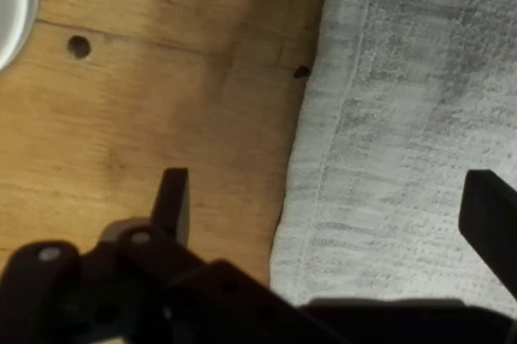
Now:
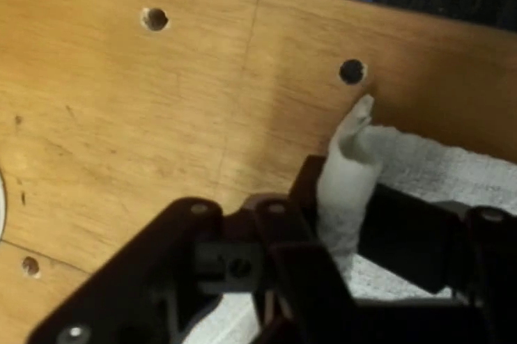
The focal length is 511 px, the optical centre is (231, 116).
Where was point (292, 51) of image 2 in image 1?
out of view
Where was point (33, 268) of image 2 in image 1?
[83, 49]
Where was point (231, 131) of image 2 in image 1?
out of view
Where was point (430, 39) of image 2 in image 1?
out of view
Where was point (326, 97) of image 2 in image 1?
out of view
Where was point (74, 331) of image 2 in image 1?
on the gripper
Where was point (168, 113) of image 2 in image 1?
out of view
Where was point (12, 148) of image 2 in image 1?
out of view
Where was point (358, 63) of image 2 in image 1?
out of view
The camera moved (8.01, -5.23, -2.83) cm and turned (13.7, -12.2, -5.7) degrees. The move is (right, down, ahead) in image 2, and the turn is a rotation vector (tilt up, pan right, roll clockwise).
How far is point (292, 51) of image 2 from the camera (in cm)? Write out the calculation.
Same point in image 1: out of view, so can't triangulate
Depth by eye ≈ 19.4 cm
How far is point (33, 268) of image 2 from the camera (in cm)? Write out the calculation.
Same point in image 1: (83, 49)
Lens distortion: small
With the camera's turn undone = (83, 49) rotated by (-13.7, 12.2, 5.7) degrees = (197, 164)
Parallax in x = 197 - 33 = 164 px
Pixels from centre = 197 - 231 = -34 px
Depth = (focal length * move right - pixels from centre * move ahead) / parallax = (511 * 8.01 - (-34) * (-2.83)) / 164 = (4093.11 - 96.22) / 164 = 3996.89 / 164 = 24.4 cm
